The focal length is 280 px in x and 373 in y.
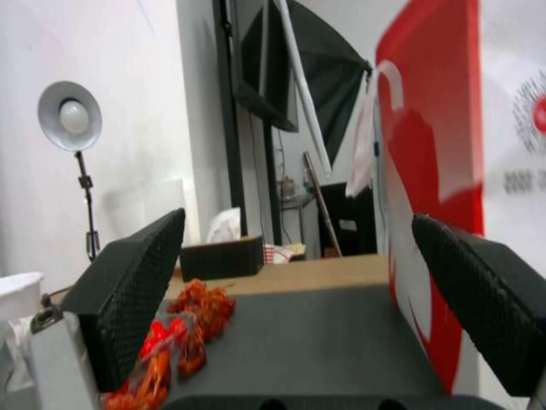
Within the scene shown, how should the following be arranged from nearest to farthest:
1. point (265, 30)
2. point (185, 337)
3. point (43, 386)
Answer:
point (43, 386), point (185, 337), point (265, 30)

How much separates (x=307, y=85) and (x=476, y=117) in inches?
45.53

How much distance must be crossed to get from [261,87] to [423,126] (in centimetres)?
86.5

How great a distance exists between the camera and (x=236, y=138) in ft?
3.34

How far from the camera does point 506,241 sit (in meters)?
0.20

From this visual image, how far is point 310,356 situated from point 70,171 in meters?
1.08

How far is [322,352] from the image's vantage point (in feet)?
1.25

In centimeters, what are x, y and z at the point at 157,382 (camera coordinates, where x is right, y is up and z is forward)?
(-14.4, -16.7, 34.2)

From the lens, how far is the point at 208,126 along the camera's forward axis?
1.01 meters

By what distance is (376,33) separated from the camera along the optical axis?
2539 millimetres

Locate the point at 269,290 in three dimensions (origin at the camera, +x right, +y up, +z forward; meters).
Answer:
(-0.009, -0.151, 0.639)

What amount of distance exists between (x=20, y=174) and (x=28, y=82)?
0.903 ft

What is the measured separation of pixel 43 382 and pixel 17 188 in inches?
56.94

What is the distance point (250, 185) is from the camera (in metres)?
1.28

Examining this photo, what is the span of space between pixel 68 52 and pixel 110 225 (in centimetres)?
50.2

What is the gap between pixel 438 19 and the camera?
0.22m

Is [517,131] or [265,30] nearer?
[517,131]

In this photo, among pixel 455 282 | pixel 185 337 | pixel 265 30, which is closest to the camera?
pixel 455 282

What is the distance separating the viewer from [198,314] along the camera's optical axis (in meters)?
0.49

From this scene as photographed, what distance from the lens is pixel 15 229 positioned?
113.5 cm

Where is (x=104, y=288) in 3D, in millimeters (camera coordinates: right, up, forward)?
(-50, -19, 82)

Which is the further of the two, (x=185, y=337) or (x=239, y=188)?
(x=239, y=188)
